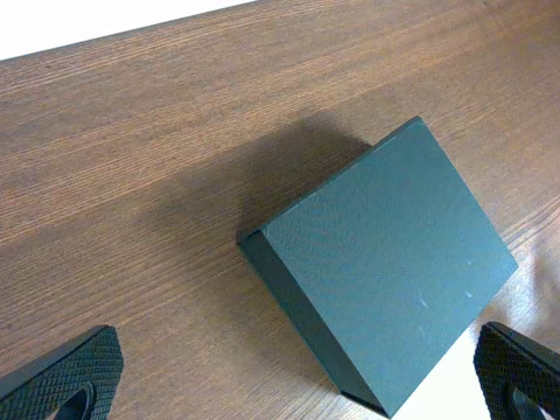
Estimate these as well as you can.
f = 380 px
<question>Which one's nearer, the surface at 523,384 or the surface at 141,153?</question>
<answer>surface at 523,384</answer>
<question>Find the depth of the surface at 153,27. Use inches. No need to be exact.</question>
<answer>15</answer>
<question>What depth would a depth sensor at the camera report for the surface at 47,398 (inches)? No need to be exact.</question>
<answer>3</answer>
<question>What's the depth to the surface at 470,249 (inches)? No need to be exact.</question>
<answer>14</answer>
